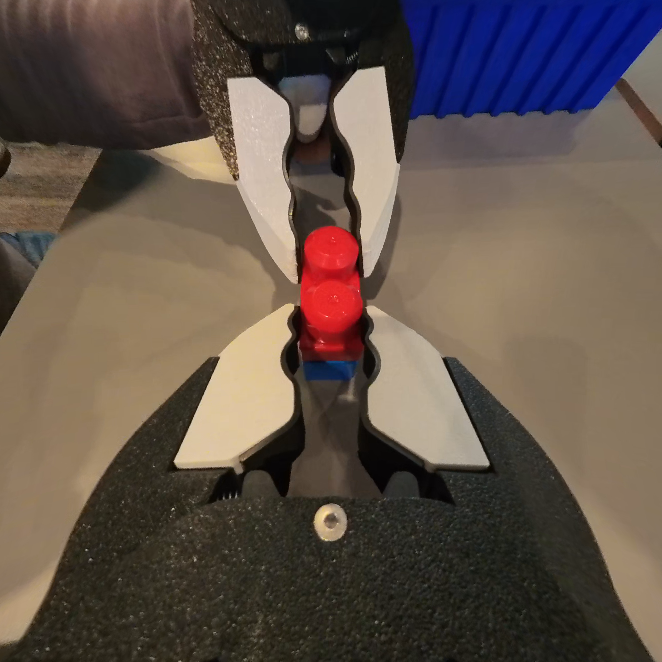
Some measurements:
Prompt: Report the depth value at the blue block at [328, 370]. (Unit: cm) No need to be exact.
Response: 16 centimetres.

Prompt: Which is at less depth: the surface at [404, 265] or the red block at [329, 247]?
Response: The red block at [329, 247].

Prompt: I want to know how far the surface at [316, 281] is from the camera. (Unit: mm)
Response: 142 millimetres.

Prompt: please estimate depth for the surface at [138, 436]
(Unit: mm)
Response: 67 millimetres.

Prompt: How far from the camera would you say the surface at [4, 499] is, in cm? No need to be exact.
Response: 15 centimetres.

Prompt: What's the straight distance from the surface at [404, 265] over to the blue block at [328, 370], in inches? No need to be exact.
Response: 5 inches.

